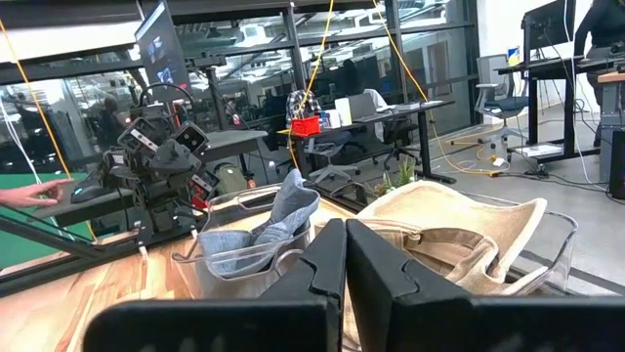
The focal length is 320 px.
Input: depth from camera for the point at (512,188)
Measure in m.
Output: 2.764 metres
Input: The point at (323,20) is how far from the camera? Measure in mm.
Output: 4213 millimetres
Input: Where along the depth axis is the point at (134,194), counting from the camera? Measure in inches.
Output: 26.1 inches
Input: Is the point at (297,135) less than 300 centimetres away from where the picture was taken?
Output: yes
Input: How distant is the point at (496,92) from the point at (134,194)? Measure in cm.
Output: 460.2 centimetres
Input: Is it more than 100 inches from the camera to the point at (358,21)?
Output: yes
